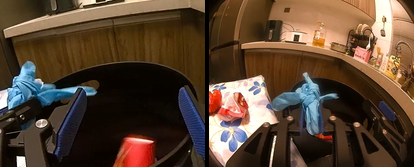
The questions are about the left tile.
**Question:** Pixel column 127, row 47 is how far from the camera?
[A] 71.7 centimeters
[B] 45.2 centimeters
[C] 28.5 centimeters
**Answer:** A

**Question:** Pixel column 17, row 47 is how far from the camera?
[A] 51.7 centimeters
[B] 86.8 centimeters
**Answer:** B

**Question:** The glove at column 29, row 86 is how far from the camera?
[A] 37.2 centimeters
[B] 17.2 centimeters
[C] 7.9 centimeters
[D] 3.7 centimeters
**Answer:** B

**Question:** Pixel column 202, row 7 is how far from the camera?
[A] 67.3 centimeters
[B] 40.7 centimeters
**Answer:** B

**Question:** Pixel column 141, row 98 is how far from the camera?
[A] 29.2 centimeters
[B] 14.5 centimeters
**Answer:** A

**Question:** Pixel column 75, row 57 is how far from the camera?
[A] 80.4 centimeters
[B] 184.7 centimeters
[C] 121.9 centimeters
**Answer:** A

